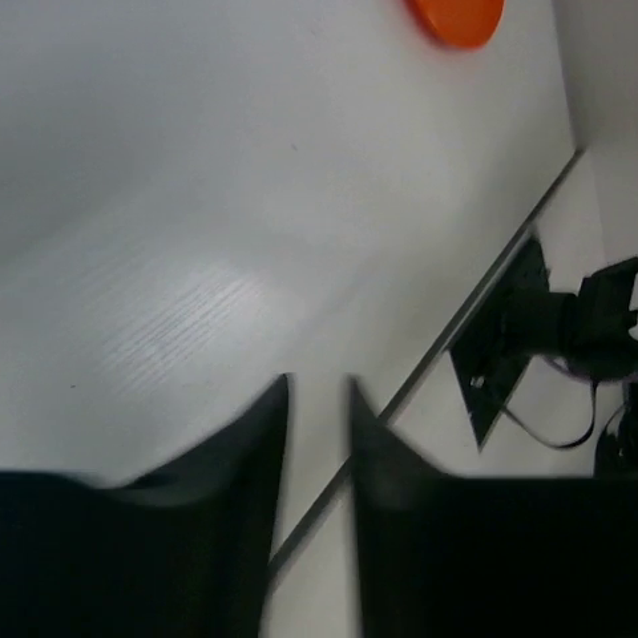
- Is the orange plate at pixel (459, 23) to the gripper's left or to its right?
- Right!
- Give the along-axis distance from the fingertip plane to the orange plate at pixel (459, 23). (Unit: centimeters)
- I'd say 34.5 centimeters.
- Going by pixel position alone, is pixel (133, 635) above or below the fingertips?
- In the picture, pixel (133, 635) is below the fingertips.
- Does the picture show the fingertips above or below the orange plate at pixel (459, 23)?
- The fingertips appear below the orange plate at pixel (459, 23) in the picture.
